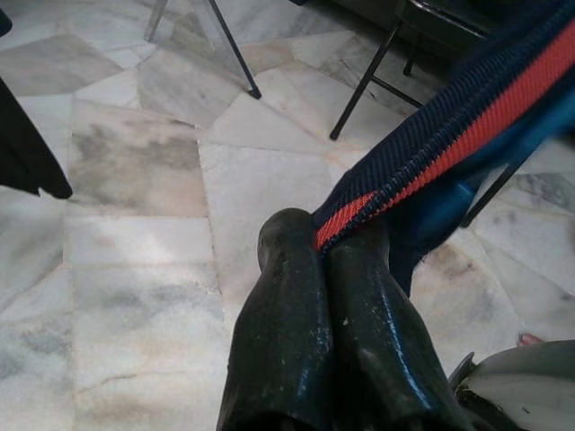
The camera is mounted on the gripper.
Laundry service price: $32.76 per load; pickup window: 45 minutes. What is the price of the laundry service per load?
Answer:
$32.76 per load
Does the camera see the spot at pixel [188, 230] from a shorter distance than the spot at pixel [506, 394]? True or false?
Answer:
false
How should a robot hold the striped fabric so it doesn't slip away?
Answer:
Pinch it firmly between the fingers
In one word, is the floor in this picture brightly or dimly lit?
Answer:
Brightly
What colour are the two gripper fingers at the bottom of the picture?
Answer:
Black
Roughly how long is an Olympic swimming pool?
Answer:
50 metres
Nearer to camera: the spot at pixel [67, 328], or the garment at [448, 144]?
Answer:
The garment at [448, 144] is closest.
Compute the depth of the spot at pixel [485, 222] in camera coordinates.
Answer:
The spot at pixel [485, 222] sits about 90.0 cm away.
